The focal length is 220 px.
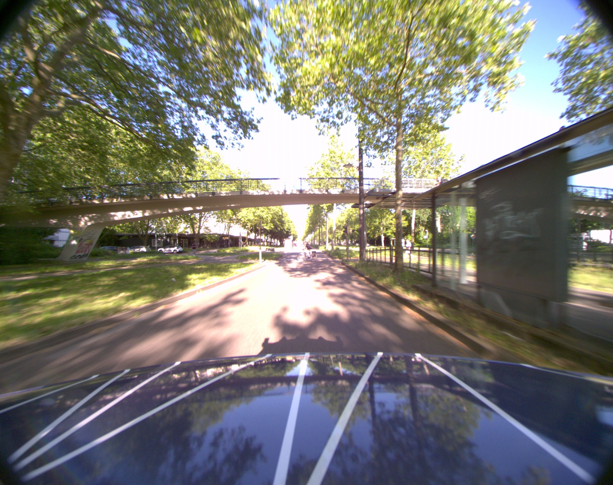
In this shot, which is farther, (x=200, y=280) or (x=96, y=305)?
(x=200, y=280)

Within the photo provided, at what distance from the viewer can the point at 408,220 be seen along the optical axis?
6653 cm

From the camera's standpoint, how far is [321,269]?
13.7 m

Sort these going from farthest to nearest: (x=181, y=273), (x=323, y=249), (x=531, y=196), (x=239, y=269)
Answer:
1. (x=323, y=249)
2. (x=239, y=269)
3. (x=181, y=273)
4. (x=531, y=196)

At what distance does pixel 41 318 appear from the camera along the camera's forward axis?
4.67 metres

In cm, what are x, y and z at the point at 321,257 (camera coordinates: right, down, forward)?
(155, 138, 2336)

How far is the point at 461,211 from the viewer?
200 inches

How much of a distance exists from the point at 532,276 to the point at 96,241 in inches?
1026

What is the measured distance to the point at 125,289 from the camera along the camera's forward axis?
758 cm

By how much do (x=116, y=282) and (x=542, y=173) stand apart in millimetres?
12240

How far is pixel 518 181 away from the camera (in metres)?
2.99

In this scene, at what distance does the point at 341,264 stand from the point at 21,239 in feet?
70.6

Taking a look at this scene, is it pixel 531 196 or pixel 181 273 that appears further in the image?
pixel 181 273

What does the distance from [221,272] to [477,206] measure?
10904 mm

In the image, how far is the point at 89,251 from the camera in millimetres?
18099

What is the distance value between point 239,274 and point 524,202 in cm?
1058

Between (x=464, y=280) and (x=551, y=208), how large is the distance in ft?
9.82

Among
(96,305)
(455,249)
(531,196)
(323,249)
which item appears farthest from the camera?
(323,249)

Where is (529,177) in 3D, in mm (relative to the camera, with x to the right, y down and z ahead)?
(2919, -878, 2834)

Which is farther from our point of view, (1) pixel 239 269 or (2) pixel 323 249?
(2) pixel 323 249

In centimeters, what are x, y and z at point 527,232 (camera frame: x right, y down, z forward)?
(294, -16, 288)

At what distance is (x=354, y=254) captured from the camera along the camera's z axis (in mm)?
23659

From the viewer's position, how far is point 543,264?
8.87 feet
